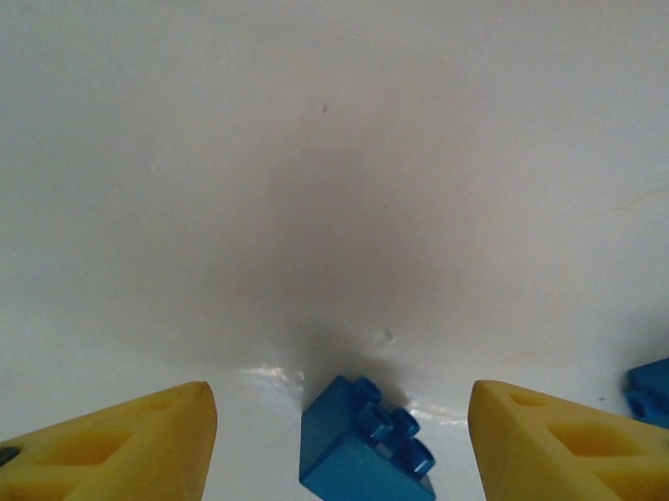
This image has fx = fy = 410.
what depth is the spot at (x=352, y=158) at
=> 12.2 cm
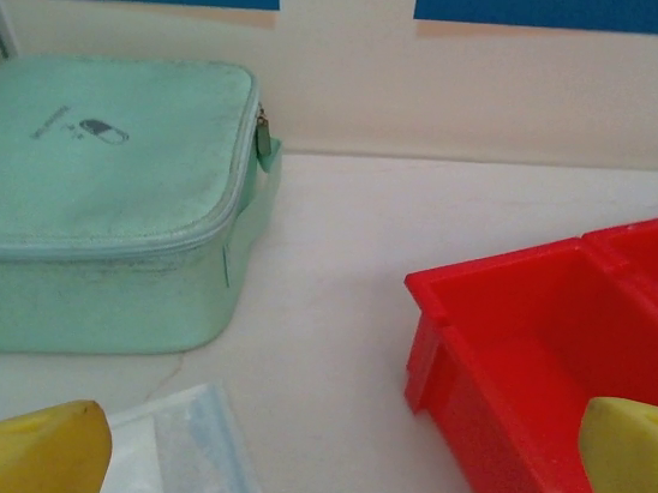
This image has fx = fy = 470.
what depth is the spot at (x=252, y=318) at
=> 32.3 cm
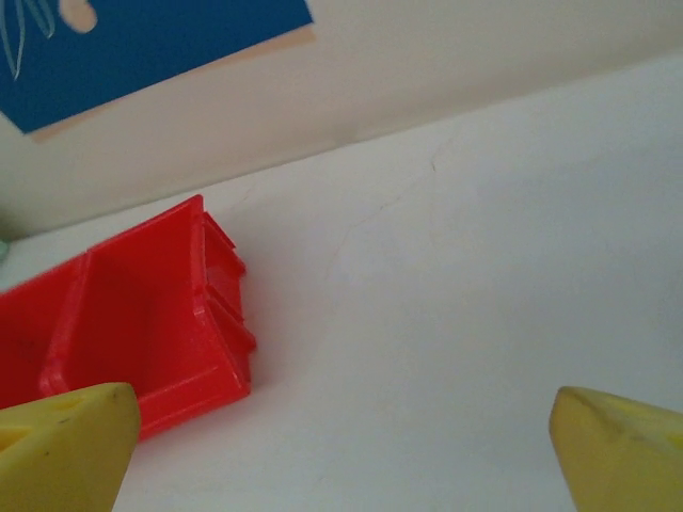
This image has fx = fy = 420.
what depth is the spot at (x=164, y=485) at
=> 28.8 cm
